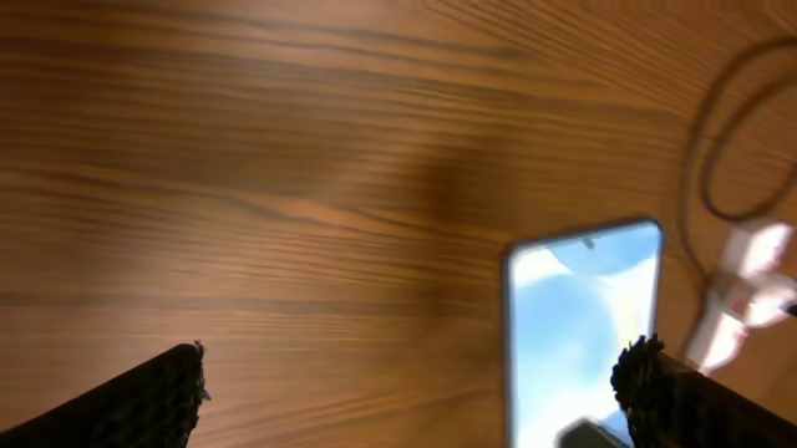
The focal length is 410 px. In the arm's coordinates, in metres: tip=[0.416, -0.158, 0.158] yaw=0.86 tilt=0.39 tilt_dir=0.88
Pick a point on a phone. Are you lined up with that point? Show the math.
Phone: pixel (552, 375)
Spot straight below the gripper: (288, 166)
Error right in the picture ~ 0.095 m
Error up in the picture ~ -0.073 m
Picture right, in the arm's axes = (cos(yaw), sin(yaw)) = (cos(0.86), sin(0.86)) = (0.652, 0.758)
Picture up, in the arm's axes = (-sin(yaw), cos(yaw)) = (-0.758, 0.652)
Move = error right * picture right + error up * picture up = 0.095 * (0.652, 0.758) + (-0.073) * (-0.758, 0.652) = (0.117, 0.024) m
Goal = tip + move = (0.416, -0.158) + (0.117, 0.024) = (0.533, -0.134) m
Length of the move = sqrt(0.117**2 + 0.024**2) = 0.119 m
Lined up (within 0.02 m)? 0.119 >= 0.02, so no
